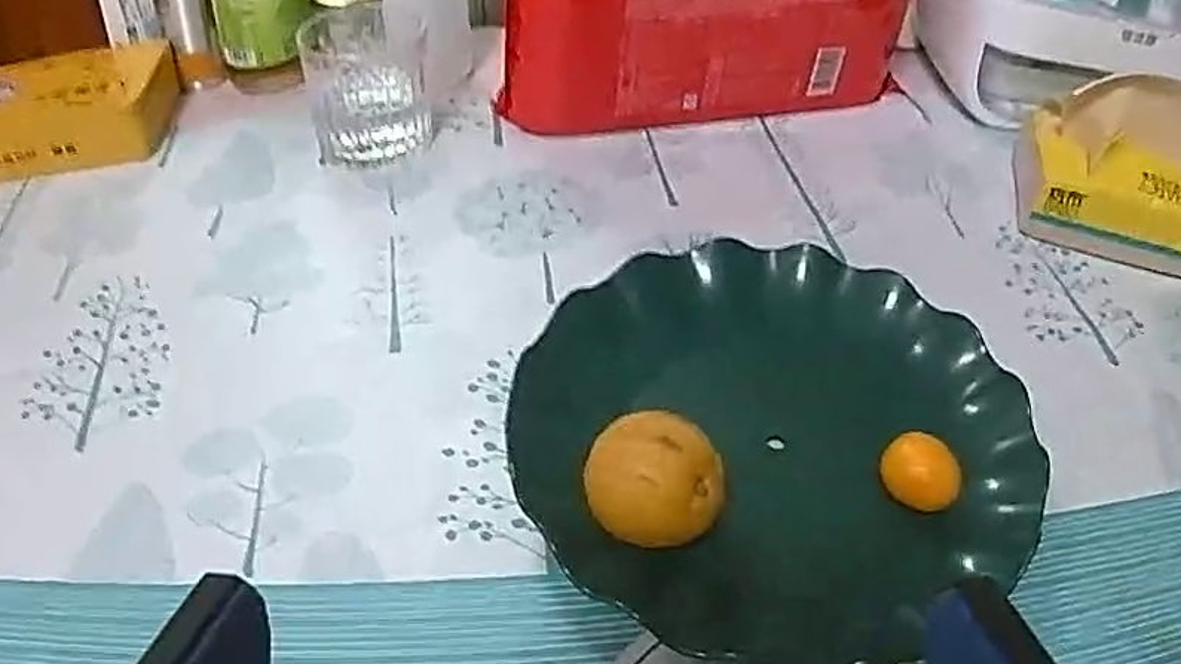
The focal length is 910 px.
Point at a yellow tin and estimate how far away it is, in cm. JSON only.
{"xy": [58, 118], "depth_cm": 54.3}
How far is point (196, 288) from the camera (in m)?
0.479
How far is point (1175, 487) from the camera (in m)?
0.388
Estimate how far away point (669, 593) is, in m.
0.340
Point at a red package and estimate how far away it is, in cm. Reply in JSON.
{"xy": [697, 36], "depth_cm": 54.8}
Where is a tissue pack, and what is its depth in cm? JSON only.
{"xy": [1128, 192], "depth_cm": 48.6}
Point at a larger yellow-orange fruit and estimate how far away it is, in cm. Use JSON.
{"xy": [655, 477], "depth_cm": 33.2}
